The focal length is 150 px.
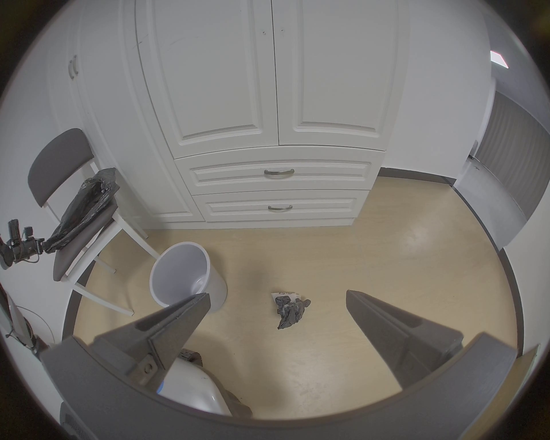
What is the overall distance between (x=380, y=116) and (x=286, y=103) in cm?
30.5

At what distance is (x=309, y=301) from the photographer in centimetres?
49.1

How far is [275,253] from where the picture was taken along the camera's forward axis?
704mm

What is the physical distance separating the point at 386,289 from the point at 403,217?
0.57 meters

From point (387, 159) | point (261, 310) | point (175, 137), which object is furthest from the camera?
point (387, 159)

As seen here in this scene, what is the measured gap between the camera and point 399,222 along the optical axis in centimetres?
79.3

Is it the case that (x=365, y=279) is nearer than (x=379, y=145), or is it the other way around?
(x=379, y=145)

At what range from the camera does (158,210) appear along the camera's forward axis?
2.266 feet

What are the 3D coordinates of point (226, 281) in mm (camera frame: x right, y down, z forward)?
(-218, 269, 619)

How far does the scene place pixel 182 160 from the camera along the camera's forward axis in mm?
481

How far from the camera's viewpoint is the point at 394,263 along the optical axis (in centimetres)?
62.0

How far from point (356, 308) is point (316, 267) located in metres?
0.61

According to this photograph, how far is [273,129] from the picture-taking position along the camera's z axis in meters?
0.42

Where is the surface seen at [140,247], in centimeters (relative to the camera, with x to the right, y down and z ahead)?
(-87.5, 17.1, 74.7)

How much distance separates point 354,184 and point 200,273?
2.505ft

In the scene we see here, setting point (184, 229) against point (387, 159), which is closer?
point (184, 229)

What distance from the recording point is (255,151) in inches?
18.42

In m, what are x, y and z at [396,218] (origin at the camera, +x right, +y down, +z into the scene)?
(0.806, -0.017, 0.811)

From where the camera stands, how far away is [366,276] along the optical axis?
0.60 m

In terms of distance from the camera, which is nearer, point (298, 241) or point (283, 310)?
point (283, 310)

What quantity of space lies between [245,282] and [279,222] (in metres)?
0.34

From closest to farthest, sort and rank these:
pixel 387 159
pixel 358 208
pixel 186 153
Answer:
pixel 186 153 < pixel 358 208 < pixel 387 159

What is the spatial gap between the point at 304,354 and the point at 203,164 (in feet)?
2.59
